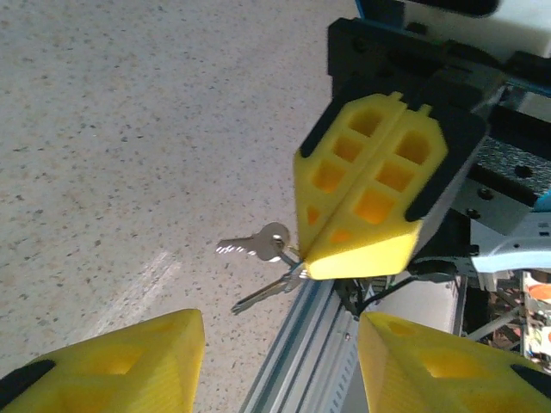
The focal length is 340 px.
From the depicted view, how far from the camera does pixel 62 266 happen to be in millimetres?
192

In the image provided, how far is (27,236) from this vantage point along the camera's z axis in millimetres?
180

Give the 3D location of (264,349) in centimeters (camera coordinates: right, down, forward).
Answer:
(-1.0, 13.8, 32.1)

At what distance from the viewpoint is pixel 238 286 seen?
0.981ft

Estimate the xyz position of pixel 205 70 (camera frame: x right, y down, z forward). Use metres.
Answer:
(-0.060, -0.116, 0.286)

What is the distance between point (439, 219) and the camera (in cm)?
11.5

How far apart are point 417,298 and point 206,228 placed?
0.50m

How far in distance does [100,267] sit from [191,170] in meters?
0.10

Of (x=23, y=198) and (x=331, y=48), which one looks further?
(x=23, y=198)

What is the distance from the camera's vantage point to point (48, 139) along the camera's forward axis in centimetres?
19.1

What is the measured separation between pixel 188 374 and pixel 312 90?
392mm

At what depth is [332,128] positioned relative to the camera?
11.8 cm

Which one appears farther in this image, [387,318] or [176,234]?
[176,234]

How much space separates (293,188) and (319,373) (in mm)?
219

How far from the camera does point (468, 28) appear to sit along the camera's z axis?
0.392 feet

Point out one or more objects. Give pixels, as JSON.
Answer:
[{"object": "small silvery metal key", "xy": [259, 247]}]

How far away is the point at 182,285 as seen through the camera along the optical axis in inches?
9.99
